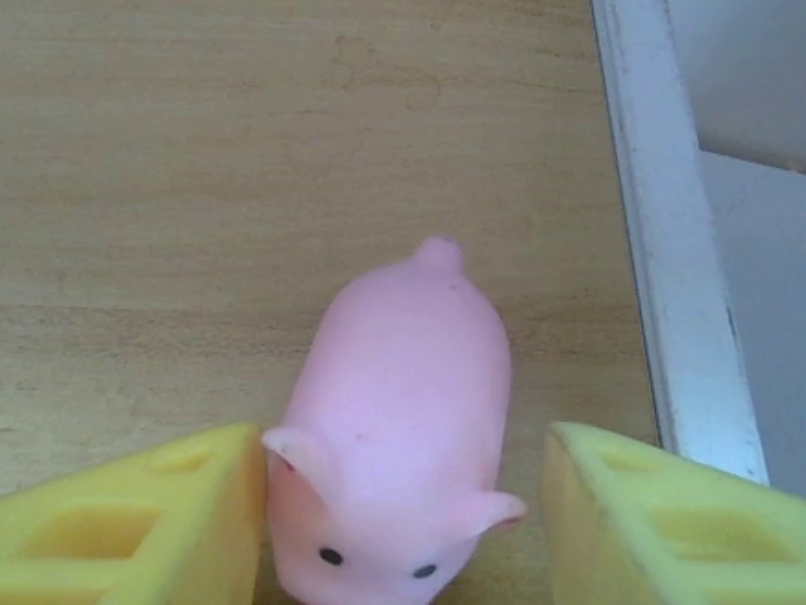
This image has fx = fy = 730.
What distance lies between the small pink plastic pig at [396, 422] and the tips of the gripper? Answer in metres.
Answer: 0.01
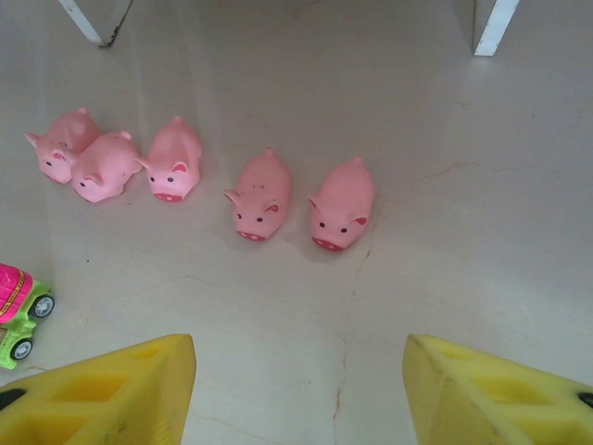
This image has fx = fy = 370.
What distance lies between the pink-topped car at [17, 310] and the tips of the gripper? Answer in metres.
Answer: 0.18
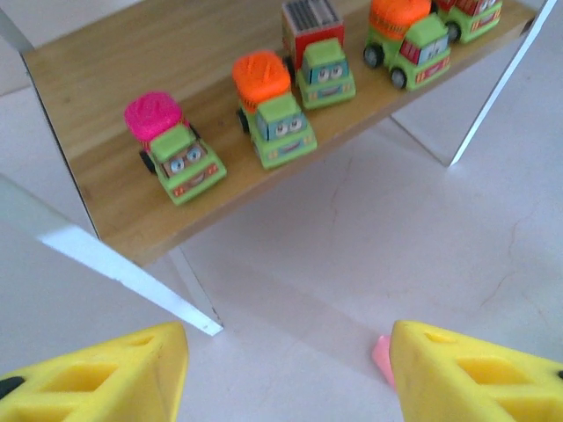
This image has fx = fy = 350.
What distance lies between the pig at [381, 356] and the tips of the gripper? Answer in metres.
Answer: 0.20
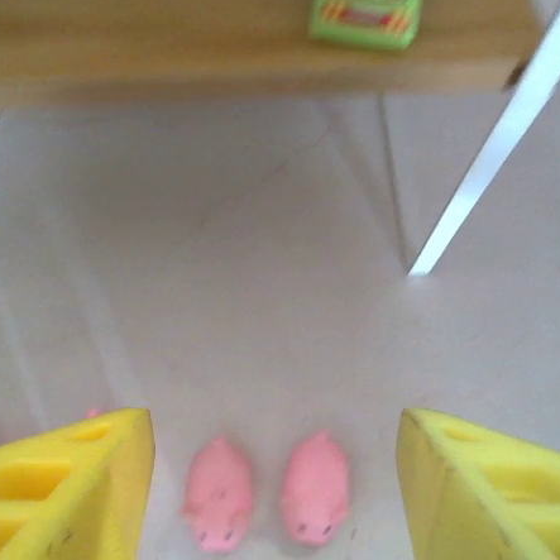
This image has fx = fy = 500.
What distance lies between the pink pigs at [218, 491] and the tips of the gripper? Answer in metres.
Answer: 0.15
